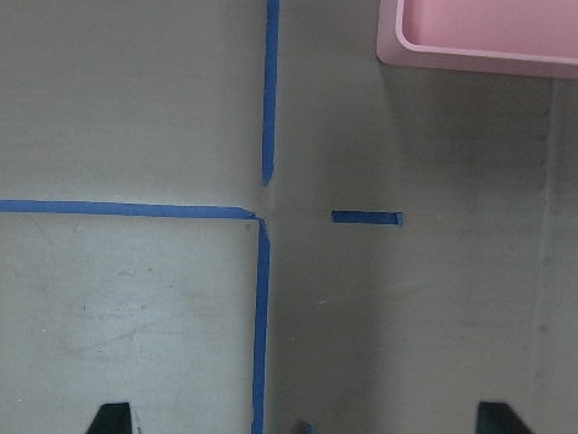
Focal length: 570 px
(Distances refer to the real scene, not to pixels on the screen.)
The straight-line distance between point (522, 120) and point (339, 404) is 29cm.
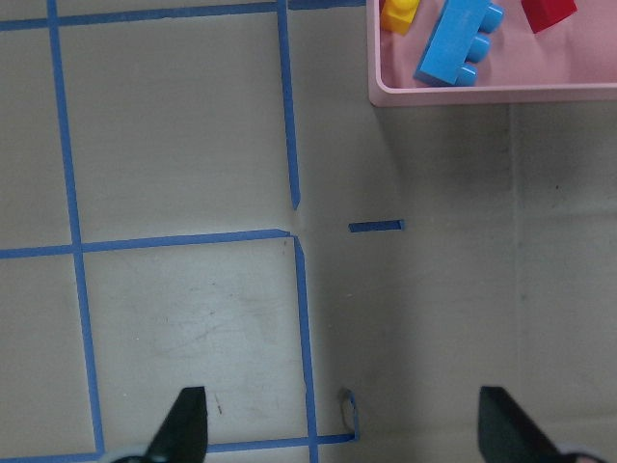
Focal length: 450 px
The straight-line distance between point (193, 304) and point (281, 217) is 14cm.
